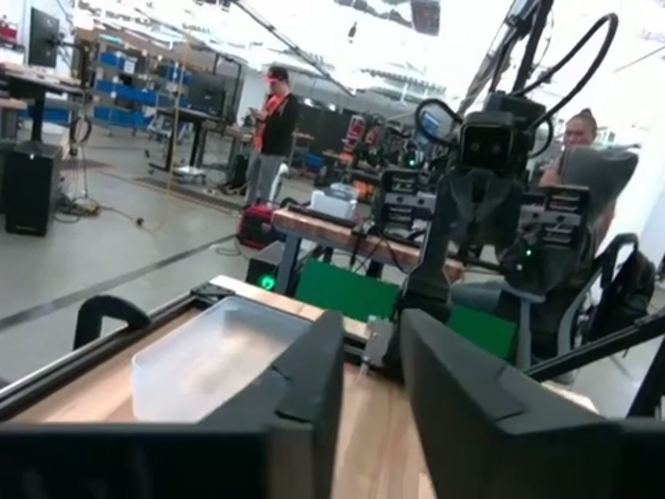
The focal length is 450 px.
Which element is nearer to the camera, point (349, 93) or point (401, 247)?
point (401, 247)

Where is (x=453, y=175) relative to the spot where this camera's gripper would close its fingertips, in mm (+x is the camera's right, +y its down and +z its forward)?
(101, -88, 304)

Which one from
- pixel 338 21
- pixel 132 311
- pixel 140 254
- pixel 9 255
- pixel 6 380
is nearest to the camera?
pixel 132 311

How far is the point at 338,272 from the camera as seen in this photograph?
1708 mm

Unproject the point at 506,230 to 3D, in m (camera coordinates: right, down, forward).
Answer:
(0.150, -0.016, 0.385)

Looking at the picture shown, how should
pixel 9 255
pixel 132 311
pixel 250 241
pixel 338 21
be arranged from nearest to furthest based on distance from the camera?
pixel 132 311 < pixel 9 255 < pixel 250 241 < pixel 338 21

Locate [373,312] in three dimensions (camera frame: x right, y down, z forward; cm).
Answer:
(15.4, 23.6, 168.0)

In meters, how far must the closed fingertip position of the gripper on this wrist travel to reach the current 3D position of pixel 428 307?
0.590

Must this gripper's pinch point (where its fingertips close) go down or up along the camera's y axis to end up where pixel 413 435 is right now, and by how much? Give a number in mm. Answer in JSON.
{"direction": "down", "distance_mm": 224}

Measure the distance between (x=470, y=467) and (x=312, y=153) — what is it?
5195 mm

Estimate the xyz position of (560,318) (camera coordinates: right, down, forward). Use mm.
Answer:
(865, 260, 1685)

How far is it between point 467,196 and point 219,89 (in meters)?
5.454

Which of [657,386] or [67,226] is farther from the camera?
[67,226]

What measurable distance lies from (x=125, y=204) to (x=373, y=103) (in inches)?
113.52

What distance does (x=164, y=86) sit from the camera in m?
5.480

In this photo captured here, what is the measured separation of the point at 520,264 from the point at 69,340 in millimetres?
2003

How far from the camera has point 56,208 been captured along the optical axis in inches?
146.34

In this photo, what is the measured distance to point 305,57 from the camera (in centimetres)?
513.0

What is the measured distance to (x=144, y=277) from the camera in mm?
2926

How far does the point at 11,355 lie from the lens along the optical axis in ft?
6.086

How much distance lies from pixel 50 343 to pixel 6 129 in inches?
93.70

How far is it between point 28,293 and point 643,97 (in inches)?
209.29

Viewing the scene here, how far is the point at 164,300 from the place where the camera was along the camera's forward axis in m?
2.687

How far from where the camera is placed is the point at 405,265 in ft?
5.491

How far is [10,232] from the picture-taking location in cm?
311.0

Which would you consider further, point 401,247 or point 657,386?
point 401,247

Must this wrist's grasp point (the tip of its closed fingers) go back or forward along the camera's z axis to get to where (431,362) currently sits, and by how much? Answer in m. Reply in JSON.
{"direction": "back", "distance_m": 0.029}
